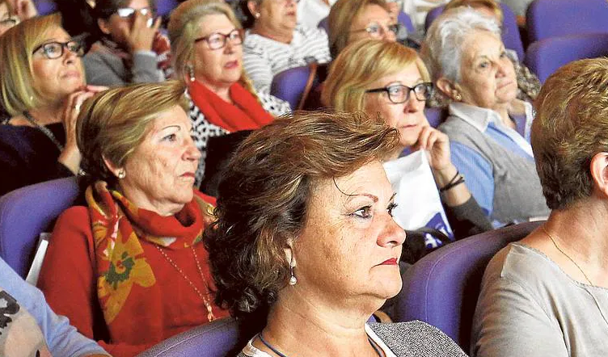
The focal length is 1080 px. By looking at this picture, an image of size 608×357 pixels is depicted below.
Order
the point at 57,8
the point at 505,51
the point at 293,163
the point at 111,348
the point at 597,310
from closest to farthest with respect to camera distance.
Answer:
the point at 293,163 → the point at 597,310 → the point at 111,348 → the point at 505,51 → the point at 57,8

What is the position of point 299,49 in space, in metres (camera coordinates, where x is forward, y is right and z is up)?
(4.29, -0.02, 0.51)

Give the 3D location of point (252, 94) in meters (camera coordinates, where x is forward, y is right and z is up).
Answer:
(3.42, -0.16, 0.26)

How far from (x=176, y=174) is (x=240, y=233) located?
2.60 ft

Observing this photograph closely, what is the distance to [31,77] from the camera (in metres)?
2.94

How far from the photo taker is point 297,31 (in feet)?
14.5

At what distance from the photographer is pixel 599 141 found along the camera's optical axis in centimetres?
169

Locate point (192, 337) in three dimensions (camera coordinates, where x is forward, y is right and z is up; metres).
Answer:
(1.43, -0.15, -0.21)

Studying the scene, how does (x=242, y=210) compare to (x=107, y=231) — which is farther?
(x=107, y=231)

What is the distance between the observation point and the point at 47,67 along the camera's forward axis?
2.95 m

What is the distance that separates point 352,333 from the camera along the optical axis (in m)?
1.47

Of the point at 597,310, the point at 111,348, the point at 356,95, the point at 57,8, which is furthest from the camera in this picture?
the point at 57,8

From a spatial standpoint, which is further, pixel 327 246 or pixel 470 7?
pixel 470 7

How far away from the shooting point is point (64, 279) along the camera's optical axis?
6.96 feet

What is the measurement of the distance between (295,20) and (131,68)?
2.48ft

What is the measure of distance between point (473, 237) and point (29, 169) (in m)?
1.35

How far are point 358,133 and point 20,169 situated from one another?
149 centimetres

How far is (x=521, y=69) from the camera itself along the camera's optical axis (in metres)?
3.66

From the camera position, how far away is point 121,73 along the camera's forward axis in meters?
3.80

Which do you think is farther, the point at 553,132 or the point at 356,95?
the point at 356,95

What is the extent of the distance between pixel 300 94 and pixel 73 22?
1153mm

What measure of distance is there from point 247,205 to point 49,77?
1.65 m

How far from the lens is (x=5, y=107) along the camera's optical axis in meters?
2.93
